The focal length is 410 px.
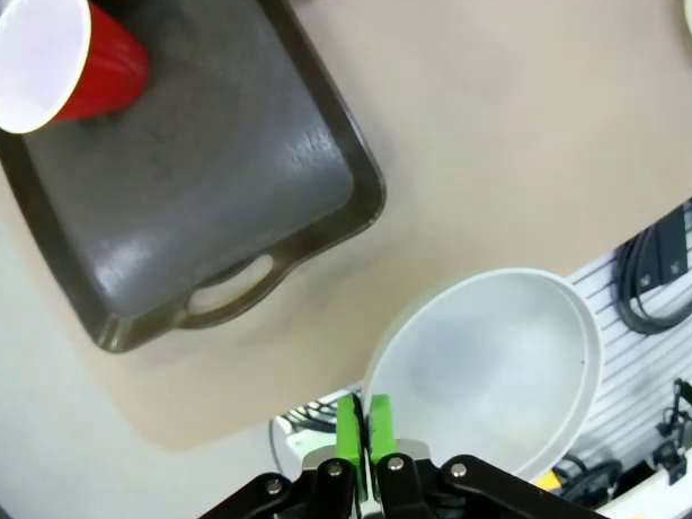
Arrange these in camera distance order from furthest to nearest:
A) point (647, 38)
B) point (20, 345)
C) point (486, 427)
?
point (20, 345) → point (647, 38) → point (486, 427)

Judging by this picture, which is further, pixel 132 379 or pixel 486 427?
pixel 132 379

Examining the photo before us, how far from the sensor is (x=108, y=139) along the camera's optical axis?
0.290 metres

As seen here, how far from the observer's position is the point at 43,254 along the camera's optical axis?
0.960ft

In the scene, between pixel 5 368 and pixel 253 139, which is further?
pixel 5 368

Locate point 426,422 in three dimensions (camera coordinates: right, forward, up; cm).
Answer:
(3.5, 16.8, -7.1)

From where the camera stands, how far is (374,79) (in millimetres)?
280

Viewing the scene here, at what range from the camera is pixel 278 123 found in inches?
11.28

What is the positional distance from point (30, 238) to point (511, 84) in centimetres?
45.2

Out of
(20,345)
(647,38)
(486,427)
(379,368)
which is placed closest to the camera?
(379,368)

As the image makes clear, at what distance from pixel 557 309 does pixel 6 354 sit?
54.5cm

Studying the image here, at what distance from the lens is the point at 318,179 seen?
29.8cm

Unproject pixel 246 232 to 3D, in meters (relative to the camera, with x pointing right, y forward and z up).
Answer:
(-0.077, 0.310, 0.021)

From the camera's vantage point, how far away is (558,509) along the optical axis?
0.231ft

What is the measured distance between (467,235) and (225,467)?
582 millimetres

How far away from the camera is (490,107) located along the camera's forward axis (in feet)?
0.927

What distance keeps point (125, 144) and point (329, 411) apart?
0.365m

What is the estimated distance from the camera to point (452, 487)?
8.5 cm

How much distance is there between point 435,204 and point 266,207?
0.420 ft

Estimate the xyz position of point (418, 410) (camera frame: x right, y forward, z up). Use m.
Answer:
(0.031, 0.167, -0.065)

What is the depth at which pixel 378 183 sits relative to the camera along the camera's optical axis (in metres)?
0.275

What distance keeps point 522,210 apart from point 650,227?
28.8cm

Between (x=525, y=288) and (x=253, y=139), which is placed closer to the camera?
(x=525, y=288)
